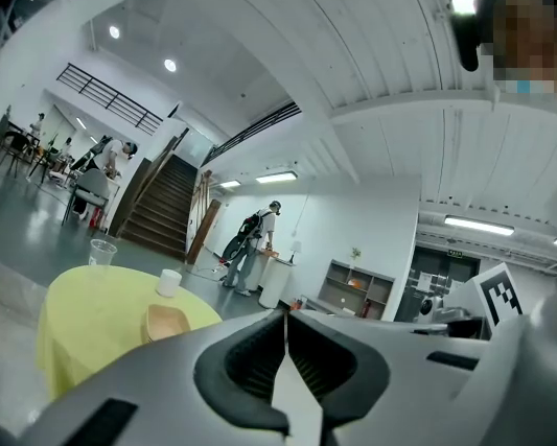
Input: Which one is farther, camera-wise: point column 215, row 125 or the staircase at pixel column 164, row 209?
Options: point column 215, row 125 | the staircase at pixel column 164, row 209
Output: point column 215, row 125
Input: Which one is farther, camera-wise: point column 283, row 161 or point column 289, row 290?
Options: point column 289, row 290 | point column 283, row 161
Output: point column 283, row 161
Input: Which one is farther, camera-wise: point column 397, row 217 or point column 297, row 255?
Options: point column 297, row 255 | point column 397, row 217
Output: point column 297, row 255
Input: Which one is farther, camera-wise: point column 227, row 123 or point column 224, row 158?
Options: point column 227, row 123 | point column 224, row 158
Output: point column 227, row 123
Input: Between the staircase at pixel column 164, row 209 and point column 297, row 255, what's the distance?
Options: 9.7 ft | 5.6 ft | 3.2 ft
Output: 9.7 ft
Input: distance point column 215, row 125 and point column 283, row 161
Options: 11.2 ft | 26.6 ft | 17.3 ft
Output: 17.3 ft
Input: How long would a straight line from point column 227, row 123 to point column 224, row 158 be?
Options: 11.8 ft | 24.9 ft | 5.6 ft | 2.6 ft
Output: 11.8 ft
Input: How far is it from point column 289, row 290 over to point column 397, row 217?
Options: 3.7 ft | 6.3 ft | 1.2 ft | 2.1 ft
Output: 6.3 ft
